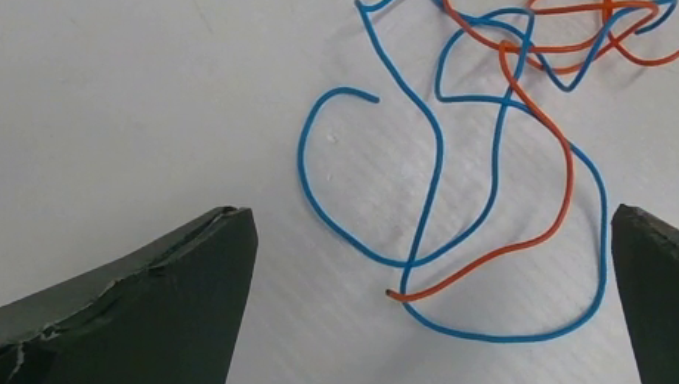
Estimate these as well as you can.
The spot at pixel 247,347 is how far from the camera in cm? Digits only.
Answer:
20.7
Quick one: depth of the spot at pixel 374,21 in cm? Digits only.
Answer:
21.5
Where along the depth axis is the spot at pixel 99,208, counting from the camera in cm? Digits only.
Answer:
20.9
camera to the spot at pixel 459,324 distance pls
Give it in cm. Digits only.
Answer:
20.8
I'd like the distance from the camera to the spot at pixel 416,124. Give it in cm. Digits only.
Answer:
21.3
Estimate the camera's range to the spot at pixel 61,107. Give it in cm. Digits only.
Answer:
21.1
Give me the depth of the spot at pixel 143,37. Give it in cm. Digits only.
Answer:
21.3
